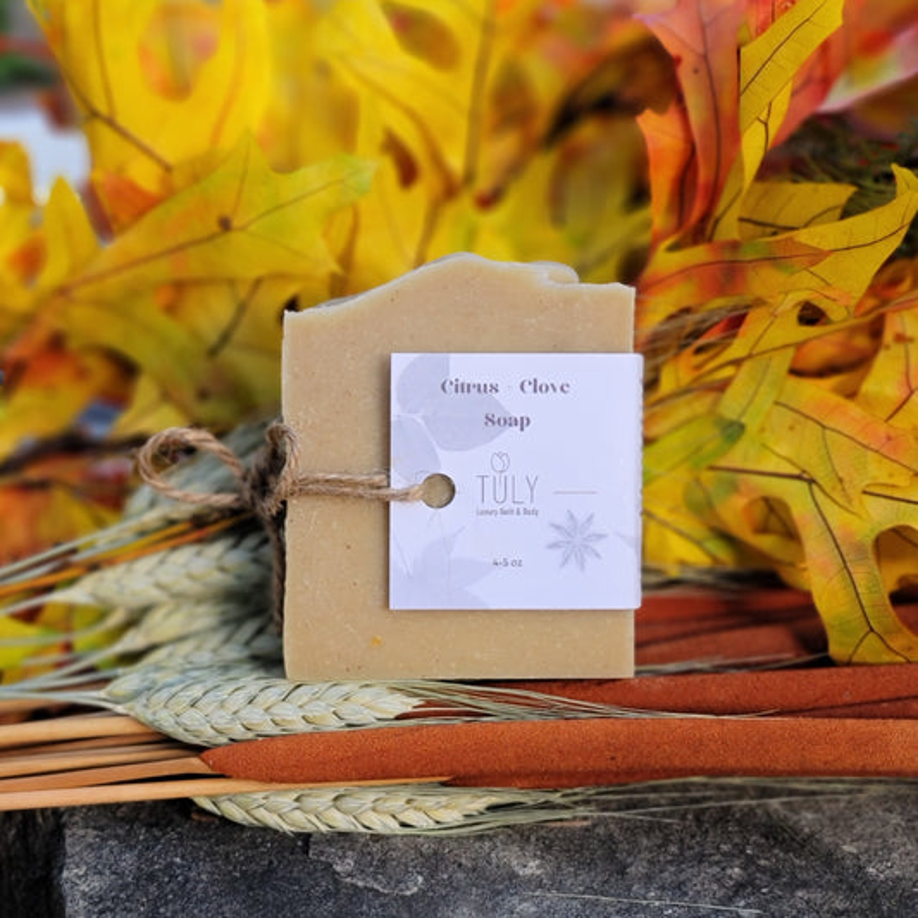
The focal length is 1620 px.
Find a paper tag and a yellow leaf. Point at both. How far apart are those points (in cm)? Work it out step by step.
Paper tag: pixel (517, 481), depth ≈ 33.5 cm
Yellow leaf: pixel (229, 228), depth ≈ 37.8 cm
Gap across the image ≈ 8.8 cm
Depth gap = 37.8 - 33.5 = 4.3 cm
Total distance = √(gap across the image² + depth gap²) = √(8.8² + 4.3²) = 9.8 cm
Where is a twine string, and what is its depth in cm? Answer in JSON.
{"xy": [260, 483], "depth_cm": 35.1}
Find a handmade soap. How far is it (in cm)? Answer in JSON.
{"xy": [359, 445], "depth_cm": 33.6}
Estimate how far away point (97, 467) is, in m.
0.44
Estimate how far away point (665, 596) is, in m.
0.39
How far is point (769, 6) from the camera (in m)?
0.33
